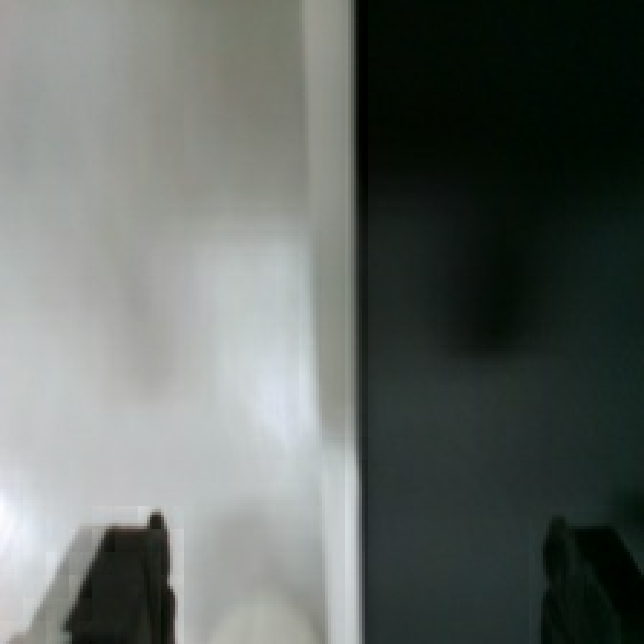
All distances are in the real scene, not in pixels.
<question>How far would I have to move to get from pixel <90, 44> to pixel <194, 76> in a straight line? Reply in plain English.</question>
<answer>approx 0.8 in</answer>
<question>Could you estimate how far pixel <194, 76> is from the camera? Reply in plain English.</question>
<answer>It's 3.5 in away.</answer>
<question>What is the distance between the camera and pixel <90, 44>? Reply in plain English.</question>
<answer>Somewhere near 3.4 in.</answer>
